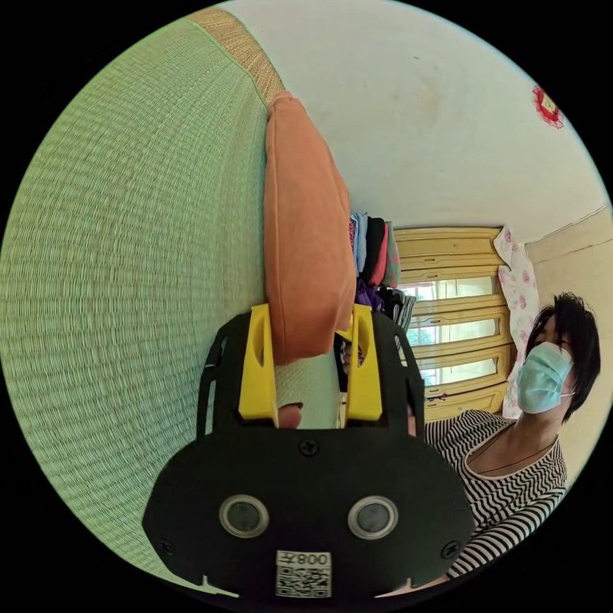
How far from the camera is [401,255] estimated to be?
1406mm

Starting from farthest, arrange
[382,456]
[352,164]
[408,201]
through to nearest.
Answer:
[408,201], [352,164], [382,456]

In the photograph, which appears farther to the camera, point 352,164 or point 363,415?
point 352,164

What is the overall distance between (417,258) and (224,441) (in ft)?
5.67

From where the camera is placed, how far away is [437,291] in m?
1.36

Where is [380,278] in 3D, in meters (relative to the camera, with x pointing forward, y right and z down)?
(1.074, 0.456, -0.221)

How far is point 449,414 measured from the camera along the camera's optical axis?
1.33 m

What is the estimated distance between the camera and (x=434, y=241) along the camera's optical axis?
132.4 centimetres

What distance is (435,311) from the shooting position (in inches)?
54.17

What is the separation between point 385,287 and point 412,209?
2.203ft

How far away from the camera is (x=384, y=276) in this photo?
1.08 m

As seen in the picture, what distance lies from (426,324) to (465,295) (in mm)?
507

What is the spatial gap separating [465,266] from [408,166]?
1162 mm

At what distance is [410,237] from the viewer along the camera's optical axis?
1386 millimetres

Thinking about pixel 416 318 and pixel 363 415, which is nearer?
pixel 363 415

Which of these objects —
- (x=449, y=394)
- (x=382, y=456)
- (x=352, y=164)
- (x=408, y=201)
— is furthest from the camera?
(x=449, y=394)

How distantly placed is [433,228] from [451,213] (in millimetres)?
250

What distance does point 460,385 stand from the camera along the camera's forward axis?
1.32 m

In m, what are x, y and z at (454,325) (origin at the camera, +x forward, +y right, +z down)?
(1.348, 1.357, 0.116)

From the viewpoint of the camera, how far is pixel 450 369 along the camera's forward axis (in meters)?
1.37

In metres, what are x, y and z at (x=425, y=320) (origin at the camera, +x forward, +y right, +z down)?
(1.406, 1.041, 0.070)

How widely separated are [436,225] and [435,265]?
406mm

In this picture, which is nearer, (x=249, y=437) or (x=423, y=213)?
(x=249, y=437)
